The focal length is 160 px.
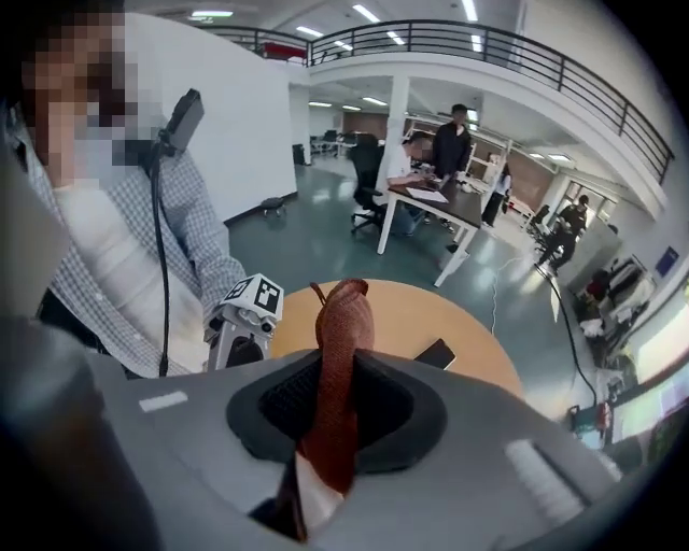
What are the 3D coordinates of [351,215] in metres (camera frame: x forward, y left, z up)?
(2.351, -0.138, 0.832)

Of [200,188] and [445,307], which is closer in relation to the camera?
[200,188]

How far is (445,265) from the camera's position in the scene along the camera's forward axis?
159.8 cm

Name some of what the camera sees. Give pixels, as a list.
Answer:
- rust-red cloth [336,366]

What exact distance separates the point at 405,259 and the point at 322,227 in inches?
44.56

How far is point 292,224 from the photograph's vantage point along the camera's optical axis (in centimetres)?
216.9

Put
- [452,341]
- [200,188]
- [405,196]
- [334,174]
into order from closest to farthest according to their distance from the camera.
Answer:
[200,188], [452,341], [405,196], [334,174]

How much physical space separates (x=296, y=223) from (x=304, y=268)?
2.924 feet

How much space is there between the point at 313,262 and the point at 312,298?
1.208 metres

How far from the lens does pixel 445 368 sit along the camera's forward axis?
35.3 centimetres

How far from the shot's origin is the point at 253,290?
249mm

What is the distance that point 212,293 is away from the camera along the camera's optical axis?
25.5 cm

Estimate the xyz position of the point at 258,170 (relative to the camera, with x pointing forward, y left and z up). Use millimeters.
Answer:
(2119, 1288, 1562)

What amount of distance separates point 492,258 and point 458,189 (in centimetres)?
131.7

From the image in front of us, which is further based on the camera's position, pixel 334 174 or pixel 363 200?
pixel 334 174

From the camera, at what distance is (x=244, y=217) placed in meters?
2.312

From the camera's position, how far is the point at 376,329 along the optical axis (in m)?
0.442

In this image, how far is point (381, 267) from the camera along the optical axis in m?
1.655
